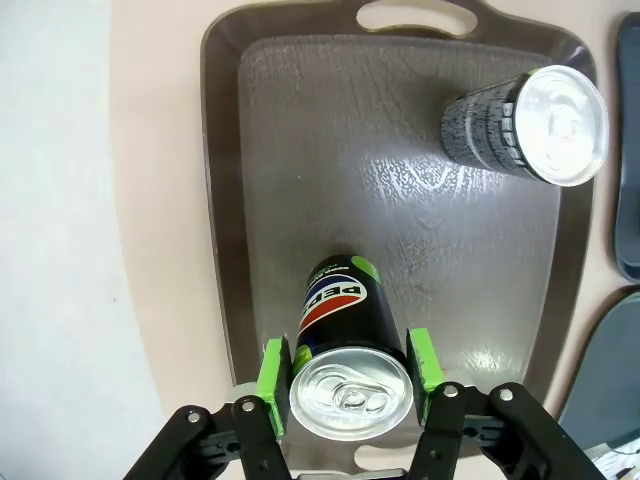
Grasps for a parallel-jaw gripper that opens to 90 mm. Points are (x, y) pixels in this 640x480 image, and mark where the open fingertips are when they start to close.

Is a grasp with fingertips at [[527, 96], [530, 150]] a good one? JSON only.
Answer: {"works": false, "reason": "too_narrow"}

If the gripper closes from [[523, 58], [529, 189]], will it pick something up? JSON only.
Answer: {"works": true}

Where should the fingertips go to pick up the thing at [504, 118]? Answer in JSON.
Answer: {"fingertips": [[524, 49], [533, 197]]}

